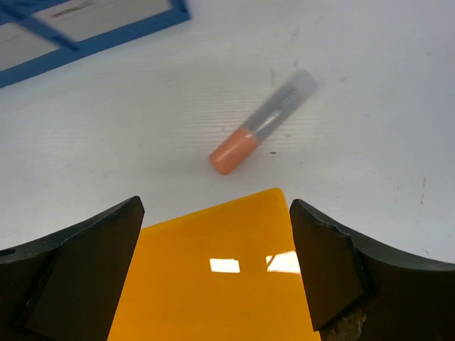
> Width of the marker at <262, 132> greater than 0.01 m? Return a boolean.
true
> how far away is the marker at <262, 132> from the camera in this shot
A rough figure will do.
Depth: 25 cm.
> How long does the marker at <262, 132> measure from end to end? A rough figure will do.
Estimated 12 cm.
